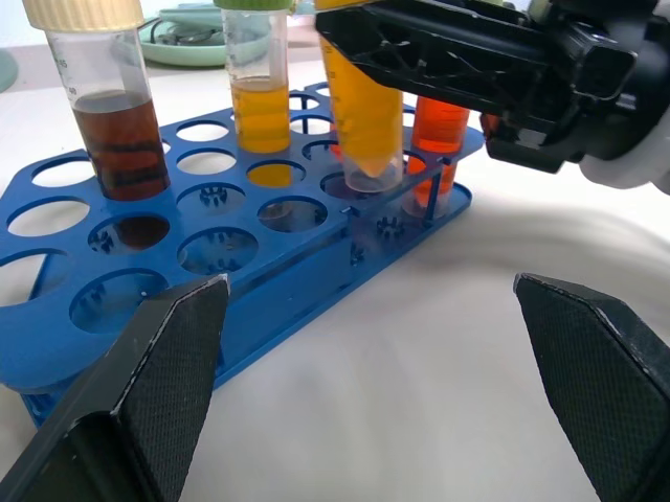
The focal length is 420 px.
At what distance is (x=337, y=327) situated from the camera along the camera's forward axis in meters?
0.174

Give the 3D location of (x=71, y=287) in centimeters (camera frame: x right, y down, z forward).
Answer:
(-8.0, 1.1, 12.5)

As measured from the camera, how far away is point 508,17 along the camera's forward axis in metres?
0.132

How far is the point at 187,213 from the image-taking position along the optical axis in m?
0.162

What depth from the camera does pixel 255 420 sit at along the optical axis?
0.140m

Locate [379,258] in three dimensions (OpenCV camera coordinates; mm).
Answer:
(22, 3, 205)

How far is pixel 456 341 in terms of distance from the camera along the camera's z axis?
169mm

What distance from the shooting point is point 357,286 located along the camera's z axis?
19.3 cm

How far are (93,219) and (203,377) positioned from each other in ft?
0.342

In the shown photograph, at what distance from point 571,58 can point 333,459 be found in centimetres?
13.4

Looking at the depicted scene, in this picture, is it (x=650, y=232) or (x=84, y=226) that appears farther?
(x=650, y=232)

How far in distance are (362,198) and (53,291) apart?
117 mm

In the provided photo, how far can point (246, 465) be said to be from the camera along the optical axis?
127mm

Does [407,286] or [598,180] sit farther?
[407,286]

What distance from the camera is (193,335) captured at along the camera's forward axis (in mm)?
80

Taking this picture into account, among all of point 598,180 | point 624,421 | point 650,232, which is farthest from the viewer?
point 650,232

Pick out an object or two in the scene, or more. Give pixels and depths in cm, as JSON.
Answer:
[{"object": "held tube", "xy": [360, 116], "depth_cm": 16.5}]

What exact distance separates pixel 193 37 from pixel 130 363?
505 millimetres
